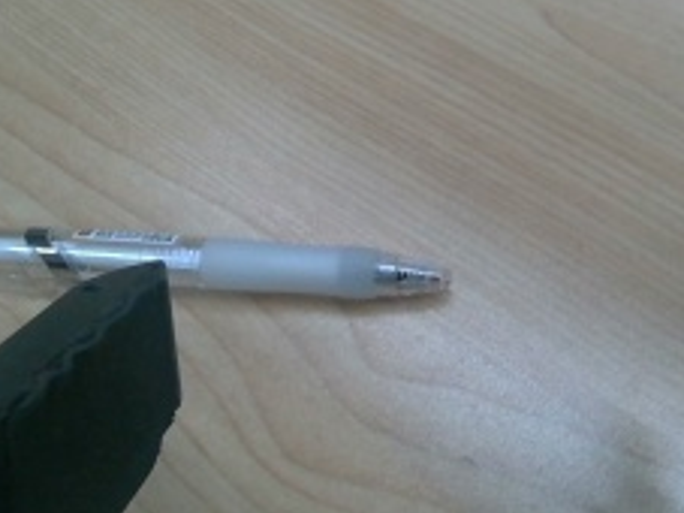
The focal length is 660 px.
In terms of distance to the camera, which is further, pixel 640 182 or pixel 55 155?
pixel 55 155

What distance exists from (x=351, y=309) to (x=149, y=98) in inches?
3.36

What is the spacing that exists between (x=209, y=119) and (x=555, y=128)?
0.091 meters

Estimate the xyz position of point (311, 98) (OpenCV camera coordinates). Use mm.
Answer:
(-8, -42, 176)

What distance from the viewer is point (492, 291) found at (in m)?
0.145

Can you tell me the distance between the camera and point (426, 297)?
0.147m

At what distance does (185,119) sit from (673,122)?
0.127 metres

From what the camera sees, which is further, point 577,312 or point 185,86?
point 185,86

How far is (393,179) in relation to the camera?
0.531 ft

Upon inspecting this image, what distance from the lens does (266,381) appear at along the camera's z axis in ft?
0.474

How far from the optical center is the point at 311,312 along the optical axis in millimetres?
150

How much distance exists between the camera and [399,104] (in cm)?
17.2

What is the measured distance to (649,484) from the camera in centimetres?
12.3

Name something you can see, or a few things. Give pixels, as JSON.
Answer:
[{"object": "pen", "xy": [137, 254]}]

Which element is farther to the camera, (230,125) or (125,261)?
(230,125)

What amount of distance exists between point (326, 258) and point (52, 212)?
7.5 cm

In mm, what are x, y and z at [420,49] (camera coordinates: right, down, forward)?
(22, -57, 179)

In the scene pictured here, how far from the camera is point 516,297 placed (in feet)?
0.472
